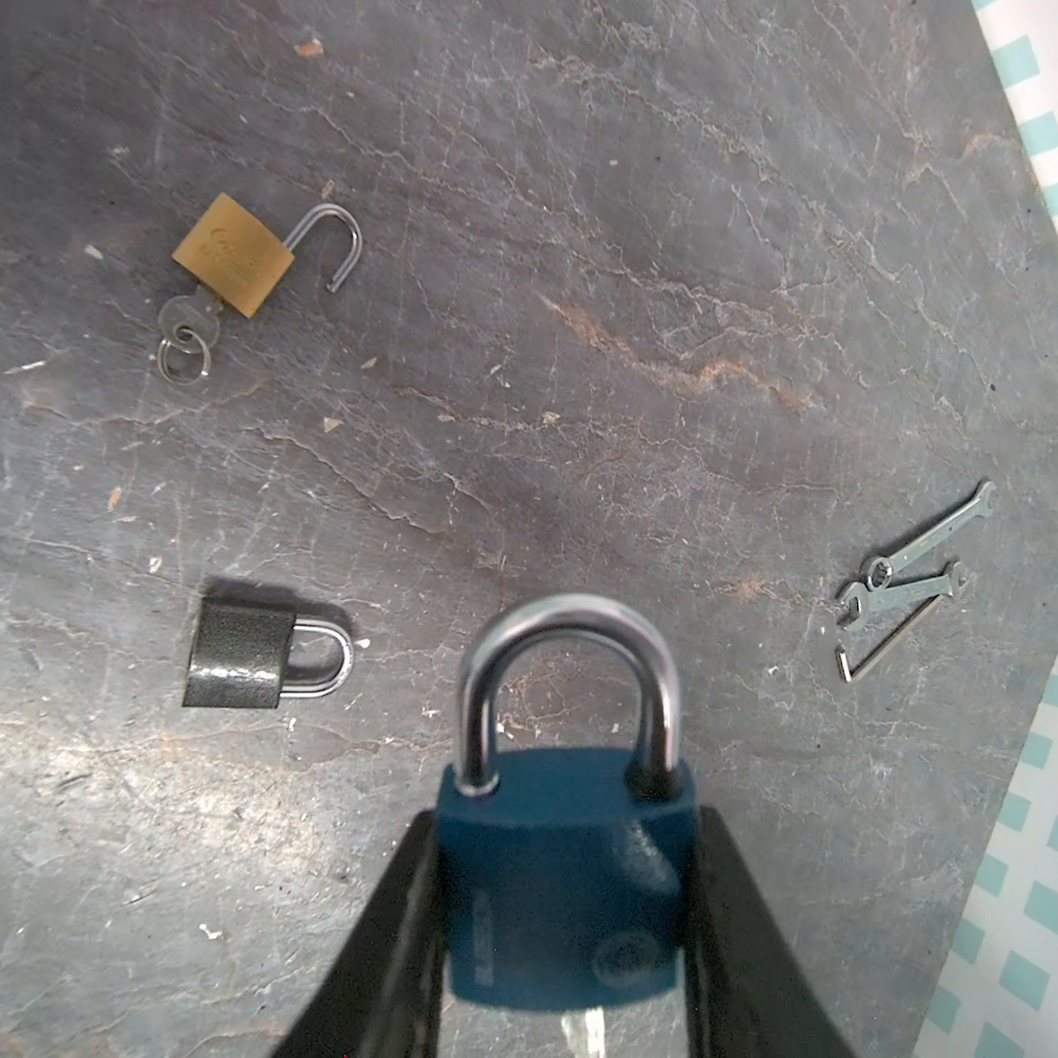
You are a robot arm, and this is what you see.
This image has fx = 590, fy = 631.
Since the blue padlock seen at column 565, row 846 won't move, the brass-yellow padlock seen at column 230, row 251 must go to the right in the image to meet it.
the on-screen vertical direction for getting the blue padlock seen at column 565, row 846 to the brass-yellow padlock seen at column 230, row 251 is up
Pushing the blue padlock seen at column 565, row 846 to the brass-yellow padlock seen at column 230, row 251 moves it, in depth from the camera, farther
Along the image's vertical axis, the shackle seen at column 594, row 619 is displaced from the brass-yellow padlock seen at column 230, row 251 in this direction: down.
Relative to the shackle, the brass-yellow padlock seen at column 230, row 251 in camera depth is farther.
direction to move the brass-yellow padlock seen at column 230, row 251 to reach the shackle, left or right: right
